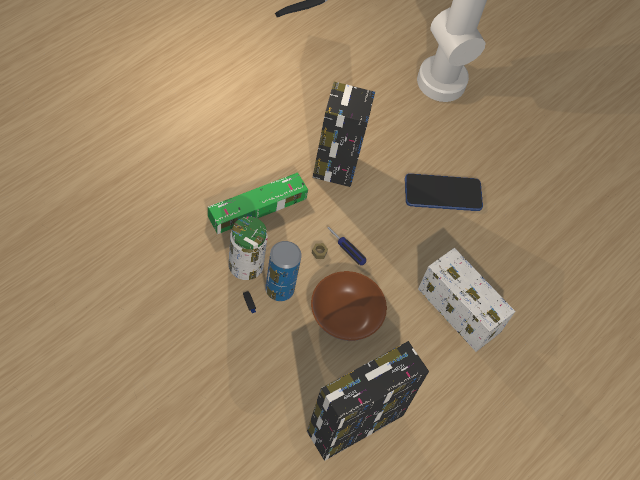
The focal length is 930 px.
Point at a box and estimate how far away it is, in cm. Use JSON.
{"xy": [342, 133], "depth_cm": 167.0}
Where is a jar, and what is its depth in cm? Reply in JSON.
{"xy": [247, 248], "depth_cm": 158.0}
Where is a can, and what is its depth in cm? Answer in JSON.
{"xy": [283, 270], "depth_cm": 156.3}
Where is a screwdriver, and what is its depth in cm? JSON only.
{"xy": [350, 249], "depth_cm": 171.9}
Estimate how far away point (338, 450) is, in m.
1.53
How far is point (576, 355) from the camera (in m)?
1.68
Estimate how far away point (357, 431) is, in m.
1.49
